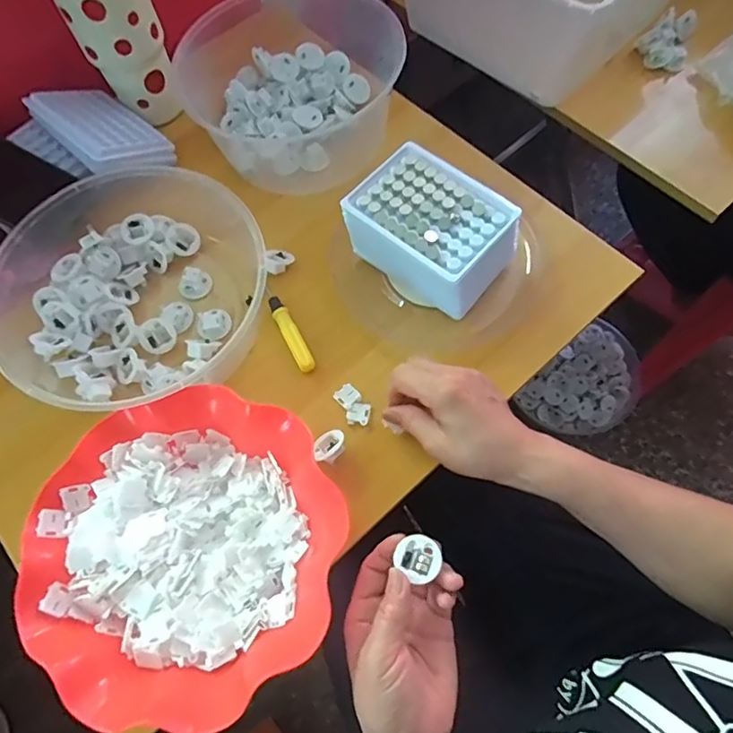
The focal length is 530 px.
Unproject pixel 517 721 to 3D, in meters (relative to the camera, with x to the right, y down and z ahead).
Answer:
(0.129, 0.304, 0.455)

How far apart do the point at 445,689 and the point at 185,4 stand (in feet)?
2.874

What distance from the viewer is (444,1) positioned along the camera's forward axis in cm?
62.9

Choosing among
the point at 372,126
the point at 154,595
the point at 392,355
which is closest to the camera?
the point at 154,595

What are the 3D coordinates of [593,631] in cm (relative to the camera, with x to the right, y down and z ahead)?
(19.3, 22.4, 45.1)

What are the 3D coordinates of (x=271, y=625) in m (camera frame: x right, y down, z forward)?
(-0.067, 0.185, 0.379)

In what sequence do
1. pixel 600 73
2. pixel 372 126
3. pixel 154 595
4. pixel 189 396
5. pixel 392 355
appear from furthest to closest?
pixel 600 73
pixel 372 126
pixel 392 355
pixel 189 396
pixel 154 595

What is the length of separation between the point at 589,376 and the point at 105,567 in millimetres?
855

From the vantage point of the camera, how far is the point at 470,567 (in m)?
0.507

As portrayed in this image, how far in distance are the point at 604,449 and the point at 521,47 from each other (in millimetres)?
724

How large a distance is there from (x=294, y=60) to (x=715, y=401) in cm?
98.2

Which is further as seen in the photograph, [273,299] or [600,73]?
[600,73]

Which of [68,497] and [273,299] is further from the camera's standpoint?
[273,299]

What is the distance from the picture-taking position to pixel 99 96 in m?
0.599

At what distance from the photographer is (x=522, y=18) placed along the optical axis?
584 mm

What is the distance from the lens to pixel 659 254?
0.841m

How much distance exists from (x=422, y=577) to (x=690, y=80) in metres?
0.689

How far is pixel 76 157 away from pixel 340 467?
424 millimetres

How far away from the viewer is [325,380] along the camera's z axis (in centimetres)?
48.7

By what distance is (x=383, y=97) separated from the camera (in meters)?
0.563

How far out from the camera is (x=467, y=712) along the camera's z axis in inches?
18.50

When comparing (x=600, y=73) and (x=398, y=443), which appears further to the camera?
(x=600, y=73)

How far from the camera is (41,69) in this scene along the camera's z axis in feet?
2.076
